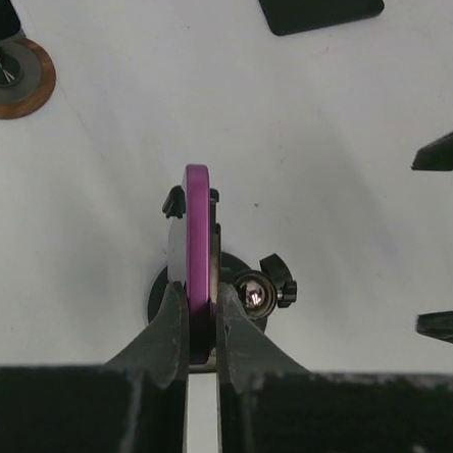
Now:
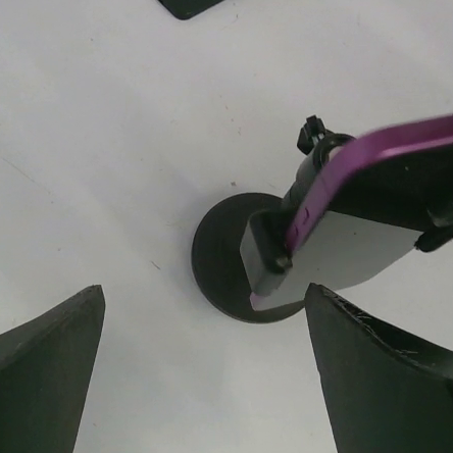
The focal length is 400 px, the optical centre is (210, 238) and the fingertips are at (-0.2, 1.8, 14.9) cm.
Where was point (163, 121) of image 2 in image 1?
[219, 127]
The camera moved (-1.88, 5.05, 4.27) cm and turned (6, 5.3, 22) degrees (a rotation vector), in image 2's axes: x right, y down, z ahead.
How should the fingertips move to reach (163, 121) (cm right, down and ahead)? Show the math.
Same point in image 1: (219, 127)
Lens distortion: small
Without the rotation = (219, 127) rotated by (-6, -5.3, -22) degrees = (149, 181)
Parallax in y = 181 - 121 = 60 px
Pixels from centre = 181 - 238 = -57 px
Depth = (focal length * move down - pixels from centre * move ahead) / parallax = (400 * 5.05 - (-57) * 4.27) / 60 = (2020 - (-243.39)) / 60 = 2263.39 / 60 = 37.7 cm
Right of the camera = (x - centre x) * depth / focal length = (163 - 210) * 37.7 / 400 = -4.4 cm
Down from the camera = (y - centre y) * depth / focal length = (121 - 238) * 37.7 / 400 = -11.0 cm
Offset = (right, down, depth) - fingertips = (-4.4, -11.0, 37.7) - (-0.2, 1.8, 14.9) = (-4.2, -12.8, 22.8) cm
Between the fingers? no
